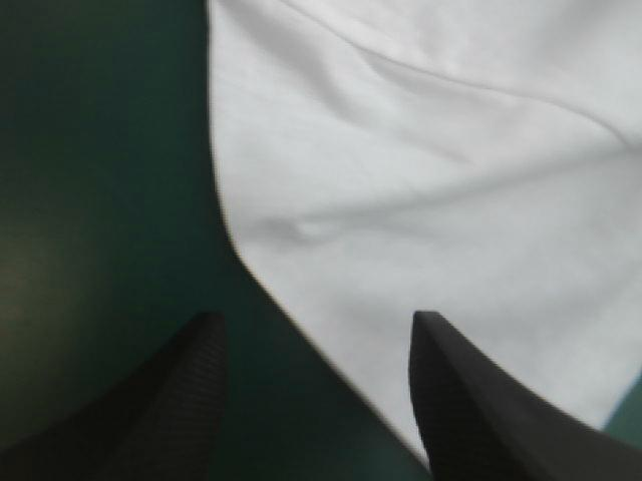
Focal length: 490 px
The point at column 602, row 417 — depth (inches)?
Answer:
Around 6 in
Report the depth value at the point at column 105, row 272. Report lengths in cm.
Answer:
Around 14 cm
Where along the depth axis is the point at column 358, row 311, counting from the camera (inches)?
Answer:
Around 6 in
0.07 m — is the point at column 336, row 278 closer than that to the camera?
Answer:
Nope
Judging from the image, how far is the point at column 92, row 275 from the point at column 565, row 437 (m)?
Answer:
Around 0.12 m
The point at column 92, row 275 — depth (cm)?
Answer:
Around 14 cm
